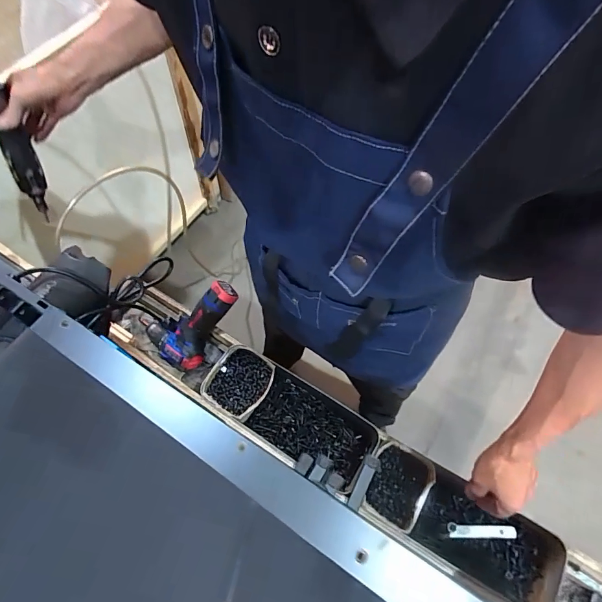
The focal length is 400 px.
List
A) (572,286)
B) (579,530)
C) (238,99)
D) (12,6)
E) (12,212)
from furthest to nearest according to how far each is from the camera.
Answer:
(12,6)
(579,530)
(12,212)
(238,99)
(572,286)

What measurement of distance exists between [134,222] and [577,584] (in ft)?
4.734

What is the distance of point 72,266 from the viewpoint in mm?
561

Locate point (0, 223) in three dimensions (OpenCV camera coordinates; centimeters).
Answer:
(-70.3, -17.9, 90.7)

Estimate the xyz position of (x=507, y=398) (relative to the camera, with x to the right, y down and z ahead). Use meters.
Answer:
(0.728, 0.346, 1.413)

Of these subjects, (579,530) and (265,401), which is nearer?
(265,401)

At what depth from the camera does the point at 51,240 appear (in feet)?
3.547

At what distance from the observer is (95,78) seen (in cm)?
61.5

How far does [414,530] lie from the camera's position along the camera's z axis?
0.615 m

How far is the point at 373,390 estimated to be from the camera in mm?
1104

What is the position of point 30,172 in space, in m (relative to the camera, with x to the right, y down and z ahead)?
(-0.458, -0.216, 0.665)

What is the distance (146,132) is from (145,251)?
38.4cm

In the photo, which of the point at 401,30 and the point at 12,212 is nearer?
the point at 401,30

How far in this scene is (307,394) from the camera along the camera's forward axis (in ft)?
2.432

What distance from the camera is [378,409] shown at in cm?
113.5

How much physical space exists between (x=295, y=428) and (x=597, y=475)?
1.278 meters

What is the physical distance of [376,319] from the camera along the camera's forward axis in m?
0.464

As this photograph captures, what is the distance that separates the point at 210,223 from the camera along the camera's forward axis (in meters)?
1.675

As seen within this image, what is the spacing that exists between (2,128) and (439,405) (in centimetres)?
133.8

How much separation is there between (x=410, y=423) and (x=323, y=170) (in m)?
1.185

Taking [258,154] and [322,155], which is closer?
[322,155]

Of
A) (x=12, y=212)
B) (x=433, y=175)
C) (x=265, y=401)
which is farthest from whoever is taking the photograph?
(x=12, y=212)

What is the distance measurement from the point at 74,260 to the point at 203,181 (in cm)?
104.1
